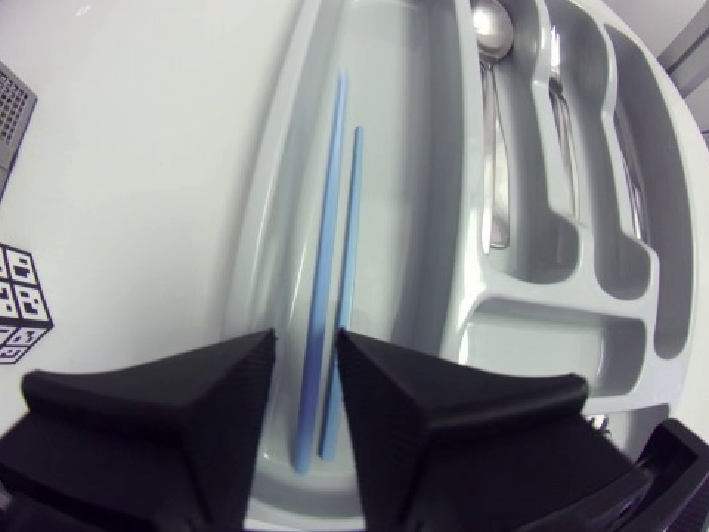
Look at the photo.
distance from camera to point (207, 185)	6.7 inches
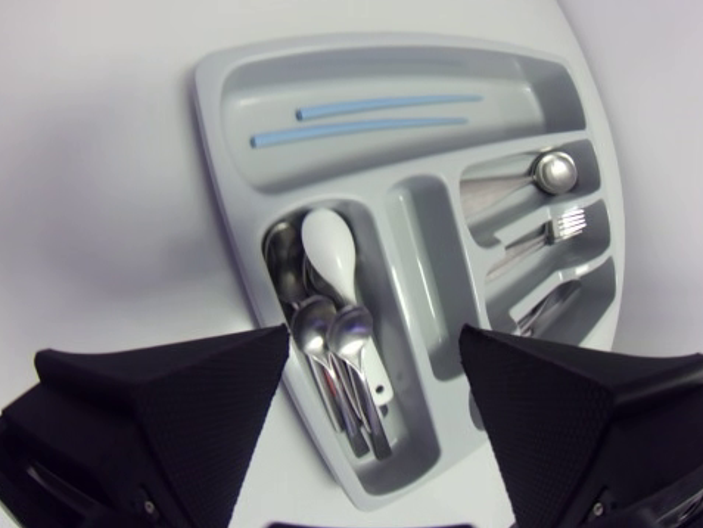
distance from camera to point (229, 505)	2.7 inches
